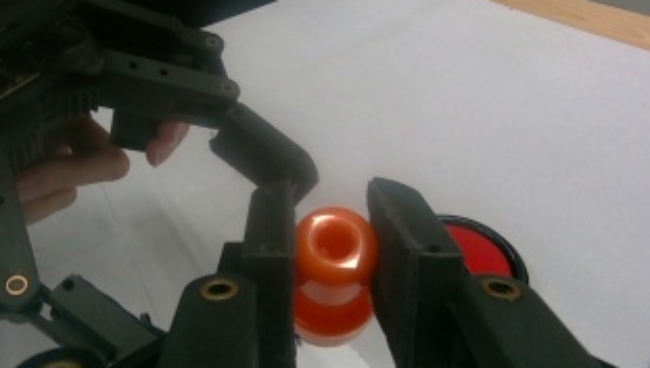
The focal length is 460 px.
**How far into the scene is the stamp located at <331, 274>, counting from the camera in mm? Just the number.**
89

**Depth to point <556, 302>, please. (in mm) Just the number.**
210

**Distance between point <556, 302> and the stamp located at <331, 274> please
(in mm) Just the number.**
162

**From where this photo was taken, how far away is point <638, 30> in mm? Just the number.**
420

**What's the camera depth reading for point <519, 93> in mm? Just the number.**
333

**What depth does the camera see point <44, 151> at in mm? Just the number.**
172

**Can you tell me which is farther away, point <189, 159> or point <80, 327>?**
point <189, 159>

